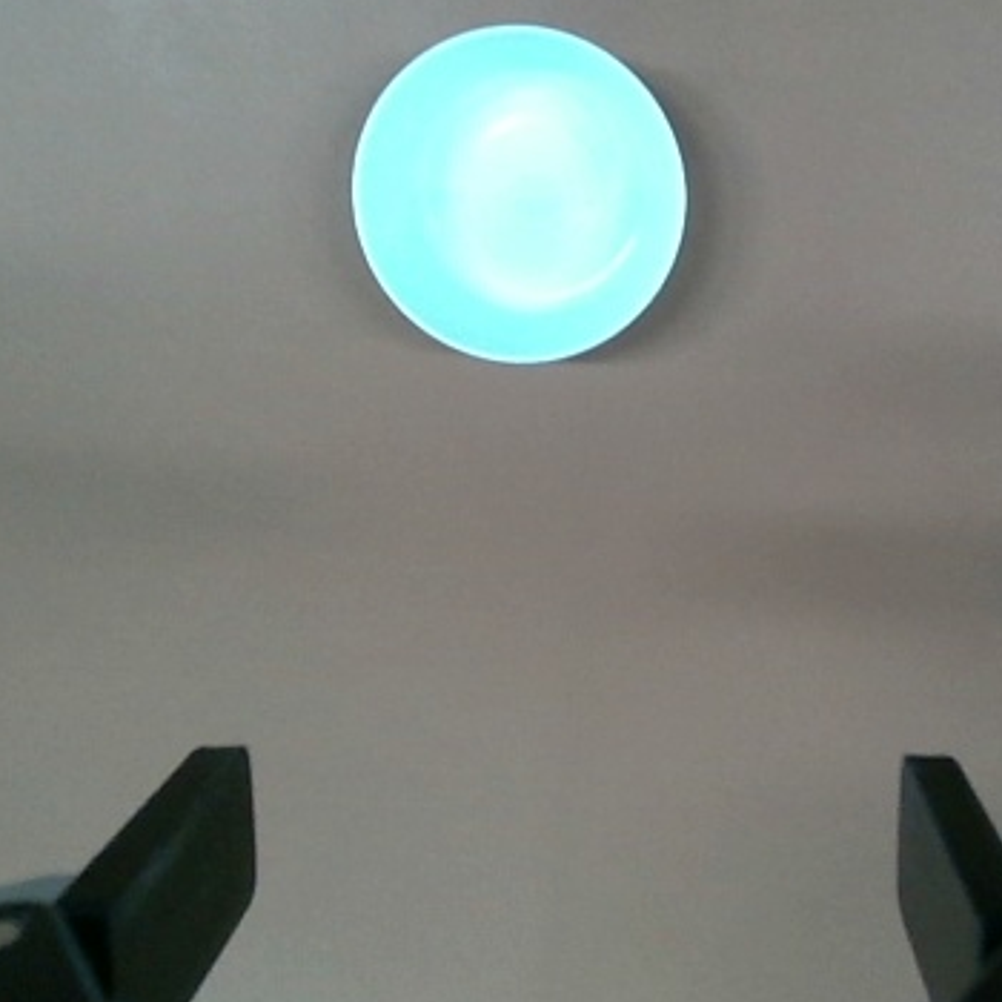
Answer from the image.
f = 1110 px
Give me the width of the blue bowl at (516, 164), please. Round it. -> 5 inches.
